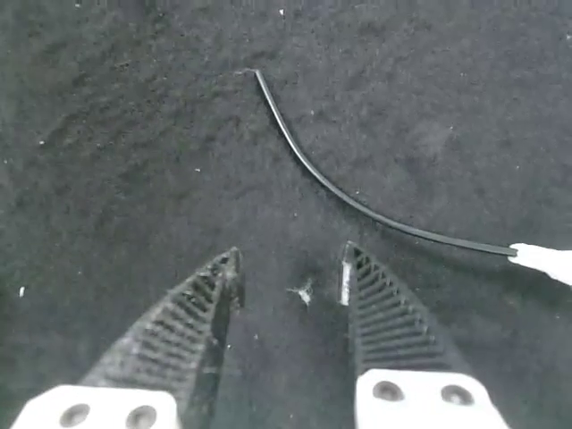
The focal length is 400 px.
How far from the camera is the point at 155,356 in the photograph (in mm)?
86

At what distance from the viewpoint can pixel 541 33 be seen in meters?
0.176

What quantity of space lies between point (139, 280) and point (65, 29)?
104 mm

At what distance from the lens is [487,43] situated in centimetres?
17.4

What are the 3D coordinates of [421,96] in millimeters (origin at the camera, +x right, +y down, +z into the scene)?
(58, -46, 169)

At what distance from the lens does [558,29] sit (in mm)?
177

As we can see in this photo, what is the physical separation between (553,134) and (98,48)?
7.48 inches

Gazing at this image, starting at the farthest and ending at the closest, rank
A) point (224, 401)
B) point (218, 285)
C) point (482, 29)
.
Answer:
1. point (482, 29)
2. point (224, 401)
3. point (218, 285)

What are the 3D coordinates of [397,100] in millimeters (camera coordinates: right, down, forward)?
(48, -44, 168)

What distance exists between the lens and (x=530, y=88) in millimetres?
173

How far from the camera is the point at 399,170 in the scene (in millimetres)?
165

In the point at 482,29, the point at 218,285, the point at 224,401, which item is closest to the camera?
the point at 218,285

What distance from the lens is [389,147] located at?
6.53 inches

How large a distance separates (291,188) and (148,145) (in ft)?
0.192

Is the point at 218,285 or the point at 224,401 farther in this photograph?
the point at 224,401

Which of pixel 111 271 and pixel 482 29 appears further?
pixel 482 29

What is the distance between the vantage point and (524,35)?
0.175 meters

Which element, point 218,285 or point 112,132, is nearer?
point 218,285

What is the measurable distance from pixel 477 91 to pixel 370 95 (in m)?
0.046

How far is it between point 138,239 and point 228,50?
8.4 centimetres

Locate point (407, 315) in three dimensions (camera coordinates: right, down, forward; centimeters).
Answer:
(3.1, 2.6, 10.0)

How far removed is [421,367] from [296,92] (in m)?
0.116

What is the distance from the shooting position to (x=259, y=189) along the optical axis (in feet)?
0.527
